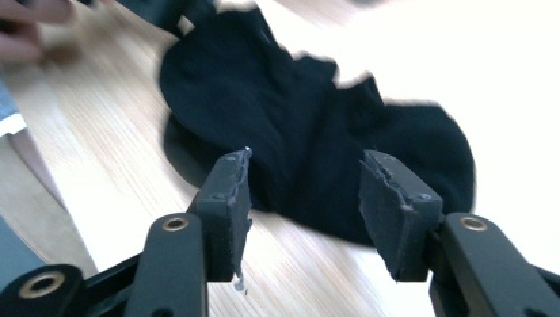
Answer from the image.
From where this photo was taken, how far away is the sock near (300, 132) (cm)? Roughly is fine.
It's 16 cm away.
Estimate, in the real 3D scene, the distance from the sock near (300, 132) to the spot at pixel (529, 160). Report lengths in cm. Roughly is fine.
I get 11 cm.
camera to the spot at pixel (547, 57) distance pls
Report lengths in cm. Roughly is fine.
The depth is 17 cm.
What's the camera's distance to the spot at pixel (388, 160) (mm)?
93 mm, roughly.
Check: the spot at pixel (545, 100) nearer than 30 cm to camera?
yes
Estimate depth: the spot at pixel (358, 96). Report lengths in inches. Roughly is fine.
Around 7 in.
